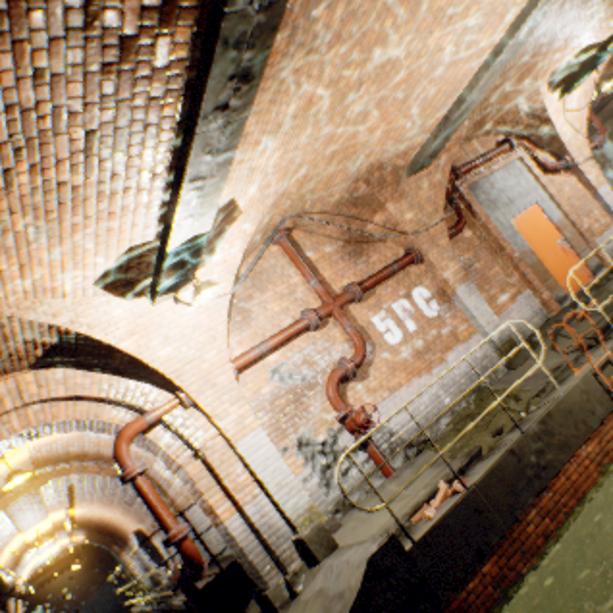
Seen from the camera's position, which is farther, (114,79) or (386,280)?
(386,280)

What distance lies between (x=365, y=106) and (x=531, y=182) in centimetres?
655

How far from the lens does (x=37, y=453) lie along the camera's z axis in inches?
495

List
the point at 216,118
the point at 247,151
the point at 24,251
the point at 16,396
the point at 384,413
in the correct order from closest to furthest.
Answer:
the point at 216,118
the point at 24,251
the point at 247,151
the point at 16,396
the point at 384,413

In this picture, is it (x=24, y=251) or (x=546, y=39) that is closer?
(x=24, y=251)

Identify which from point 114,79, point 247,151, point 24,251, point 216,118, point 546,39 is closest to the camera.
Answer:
point 114,79

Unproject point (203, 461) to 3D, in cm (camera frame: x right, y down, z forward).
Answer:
(-140, 221, 890)

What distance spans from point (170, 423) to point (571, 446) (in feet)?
18.3

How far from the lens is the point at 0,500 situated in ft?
44.6

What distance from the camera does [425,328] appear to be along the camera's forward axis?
10937 millimetres

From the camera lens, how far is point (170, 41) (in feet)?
15.0

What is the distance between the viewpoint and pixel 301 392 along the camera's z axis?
9721 millimetres

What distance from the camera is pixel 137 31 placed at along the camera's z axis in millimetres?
4392

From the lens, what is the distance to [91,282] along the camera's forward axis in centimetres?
741

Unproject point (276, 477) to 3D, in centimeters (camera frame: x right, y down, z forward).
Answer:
(-38, 246, 885)

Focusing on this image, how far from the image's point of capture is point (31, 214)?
228 inches

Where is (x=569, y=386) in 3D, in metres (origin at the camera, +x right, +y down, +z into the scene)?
(3.87, 1.18, 8.54)

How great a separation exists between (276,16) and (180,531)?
6248 millimetres

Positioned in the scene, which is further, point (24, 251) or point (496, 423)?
point (496, 423)

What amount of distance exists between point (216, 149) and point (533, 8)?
4741 mm

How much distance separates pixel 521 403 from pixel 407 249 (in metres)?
3.71

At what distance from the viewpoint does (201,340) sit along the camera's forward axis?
29.5 ft

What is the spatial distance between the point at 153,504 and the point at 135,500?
31.5 ft
